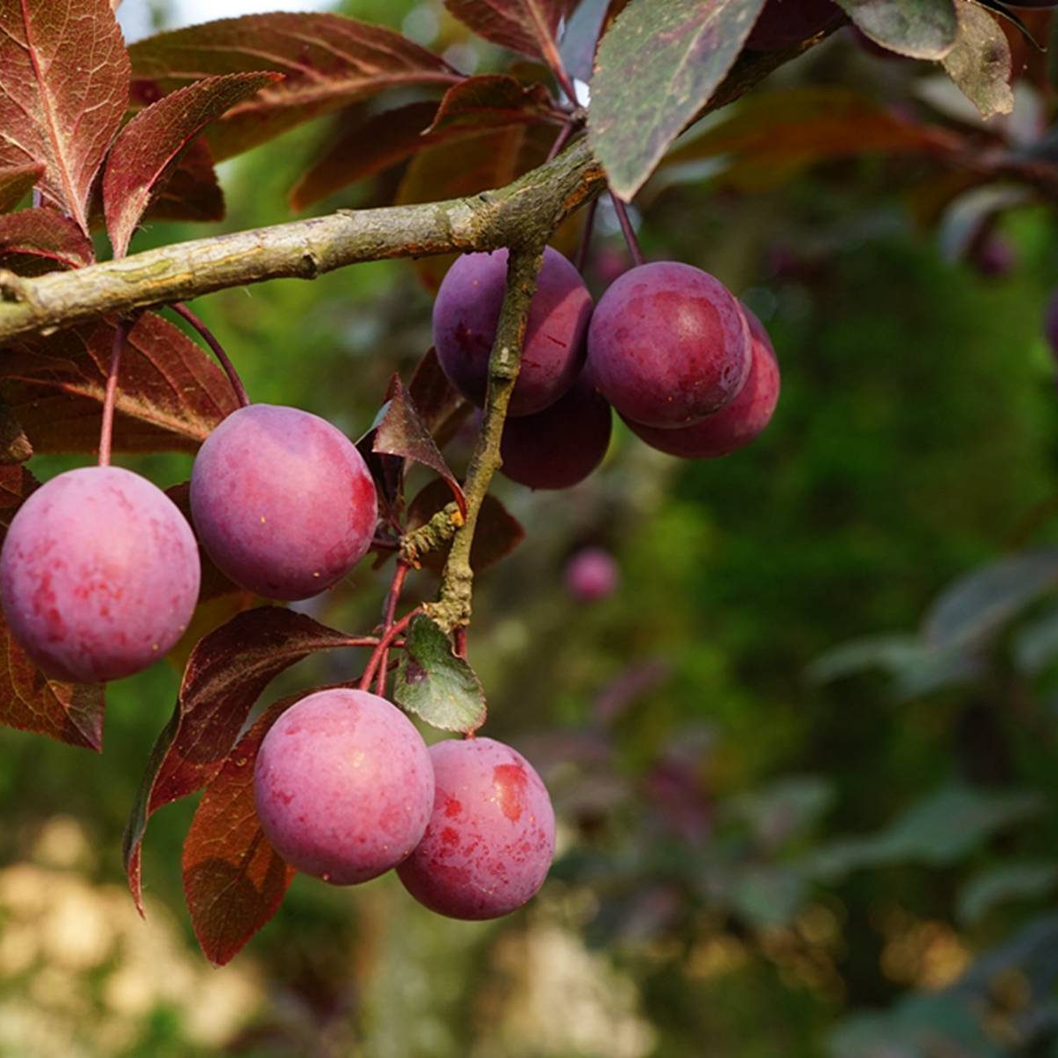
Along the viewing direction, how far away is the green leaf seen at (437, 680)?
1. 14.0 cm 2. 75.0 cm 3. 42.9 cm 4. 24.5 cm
4

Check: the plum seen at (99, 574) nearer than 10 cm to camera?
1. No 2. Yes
1

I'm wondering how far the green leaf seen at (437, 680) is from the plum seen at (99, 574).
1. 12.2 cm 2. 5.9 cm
2

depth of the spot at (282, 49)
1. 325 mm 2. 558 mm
1

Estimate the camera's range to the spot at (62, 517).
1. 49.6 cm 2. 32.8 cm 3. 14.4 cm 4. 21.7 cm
4

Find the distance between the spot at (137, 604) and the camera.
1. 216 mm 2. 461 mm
1

